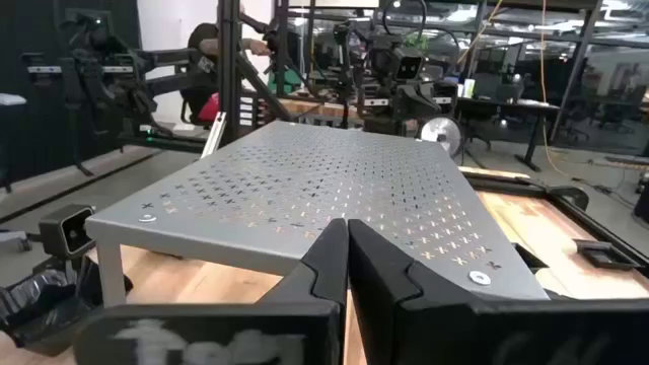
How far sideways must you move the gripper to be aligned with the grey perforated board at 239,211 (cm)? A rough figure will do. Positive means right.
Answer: -6
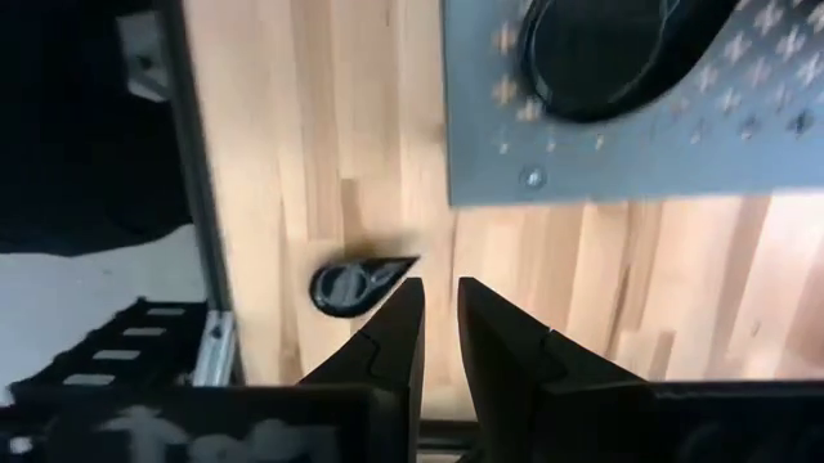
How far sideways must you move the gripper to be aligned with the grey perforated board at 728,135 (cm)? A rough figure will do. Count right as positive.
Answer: 9
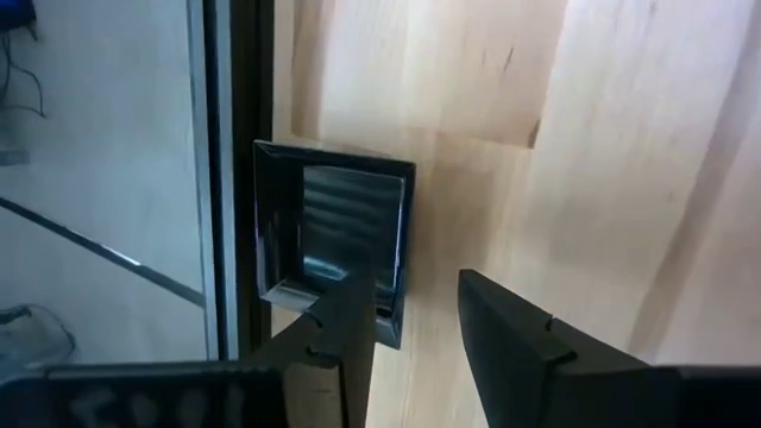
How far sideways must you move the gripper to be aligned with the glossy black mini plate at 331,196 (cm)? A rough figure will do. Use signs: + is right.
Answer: -3
